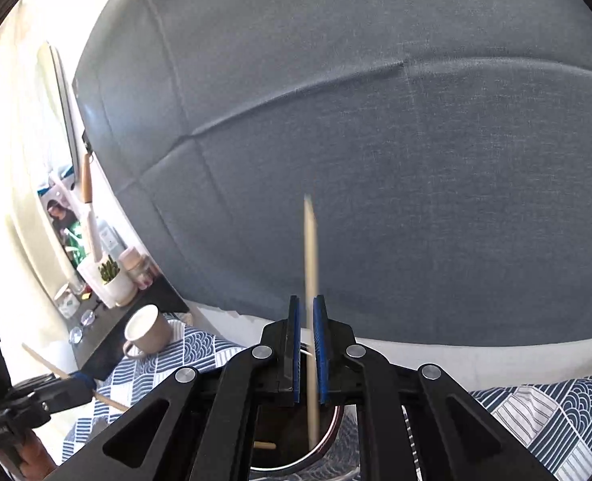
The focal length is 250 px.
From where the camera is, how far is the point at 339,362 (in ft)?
0.25

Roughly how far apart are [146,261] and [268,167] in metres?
0.49

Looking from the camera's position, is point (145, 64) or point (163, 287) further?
point (163, 287)

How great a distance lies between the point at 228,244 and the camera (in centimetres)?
31.8

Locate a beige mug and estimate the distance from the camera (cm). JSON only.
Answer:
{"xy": [146, 331], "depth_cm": 39.3}

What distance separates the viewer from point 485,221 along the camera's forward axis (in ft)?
0.48

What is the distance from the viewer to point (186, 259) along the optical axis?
419mm

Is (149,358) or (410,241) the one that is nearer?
(410,241)

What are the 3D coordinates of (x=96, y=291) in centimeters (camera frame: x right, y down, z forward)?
(-52.9, 13.3, 48.8)

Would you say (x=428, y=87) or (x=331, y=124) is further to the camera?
(x=331, y=124)

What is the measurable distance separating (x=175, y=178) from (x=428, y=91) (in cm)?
29.3

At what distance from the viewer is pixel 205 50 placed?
161 mm

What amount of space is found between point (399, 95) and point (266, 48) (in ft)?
0.34

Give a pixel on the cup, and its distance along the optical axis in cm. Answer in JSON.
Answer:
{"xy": [333, 437], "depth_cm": 10.7}

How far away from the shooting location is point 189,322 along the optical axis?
577 millimetres

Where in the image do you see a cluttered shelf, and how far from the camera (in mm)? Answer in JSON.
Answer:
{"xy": [107, 276], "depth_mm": 482}

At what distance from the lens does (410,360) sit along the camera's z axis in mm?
275

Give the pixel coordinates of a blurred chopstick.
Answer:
(311, 252)

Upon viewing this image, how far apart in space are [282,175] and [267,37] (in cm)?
12.0

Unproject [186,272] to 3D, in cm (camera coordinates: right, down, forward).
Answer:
(-21.7, 6.2, 45.7)

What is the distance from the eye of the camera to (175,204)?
1.061ft
